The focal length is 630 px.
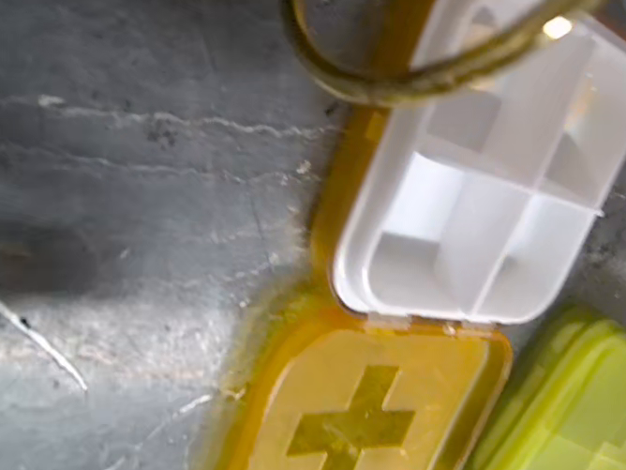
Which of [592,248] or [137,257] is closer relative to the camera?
[137,257]

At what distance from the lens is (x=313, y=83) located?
0.11m

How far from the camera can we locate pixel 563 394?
0.559ft

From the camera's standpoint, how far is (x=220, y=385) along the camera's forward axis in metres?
0.13

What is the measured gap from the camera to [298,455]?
14.2 cm

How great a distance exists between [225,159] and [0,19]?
0.120 ft

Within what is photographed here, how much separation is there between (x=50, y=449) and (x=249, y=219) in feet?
0.17

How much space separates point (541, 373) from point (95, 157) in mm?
131

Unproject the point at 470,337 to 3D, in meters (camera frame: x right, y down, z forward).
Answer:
(0.040, 0.024, 0.152)

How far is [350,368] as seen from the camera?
0.14 metres

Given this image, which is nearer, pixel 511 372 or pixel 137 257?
pixel 137 257

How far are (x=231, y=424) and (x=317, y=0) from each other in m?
0.08

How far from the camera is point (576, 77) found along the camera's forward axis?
0.12 metres

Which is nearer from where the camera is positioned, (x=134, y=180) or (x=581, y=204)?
(x=134, y=180)

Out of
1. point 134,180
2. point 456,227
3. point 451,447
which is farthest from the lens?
point 451,447

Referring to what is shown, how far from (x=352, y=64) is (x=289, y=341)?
0.174 ft

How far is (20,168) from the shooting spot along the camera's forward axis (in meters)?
0.10

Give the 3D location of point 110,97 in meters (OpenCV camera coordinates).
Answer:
(-0.029, -0.019, 0.098)

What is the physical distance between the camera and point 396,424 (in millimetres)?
156

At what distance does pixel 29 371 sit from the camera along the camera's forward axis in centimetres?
11.1

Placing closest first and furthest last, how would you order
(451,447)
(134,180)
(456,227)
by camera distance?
(134,180), (456,227), (451,447)

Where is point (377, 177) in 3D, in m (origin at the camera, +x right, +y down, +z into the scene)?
(0.012, -0.010, 0.111)
